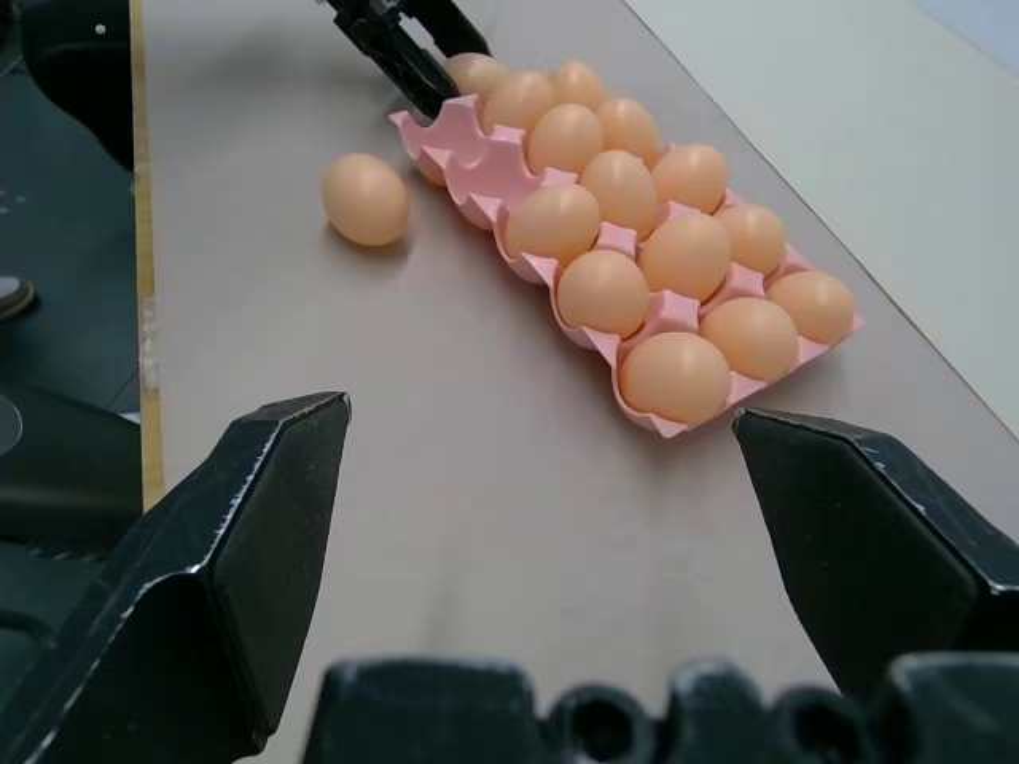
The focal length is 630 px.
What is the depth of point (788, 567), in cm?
8.8
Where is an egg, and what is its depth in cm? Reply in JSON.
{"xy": [602, 295], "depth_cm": 25.7}
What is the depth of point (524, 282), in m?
0.32
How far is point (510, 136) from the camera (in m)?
0.33
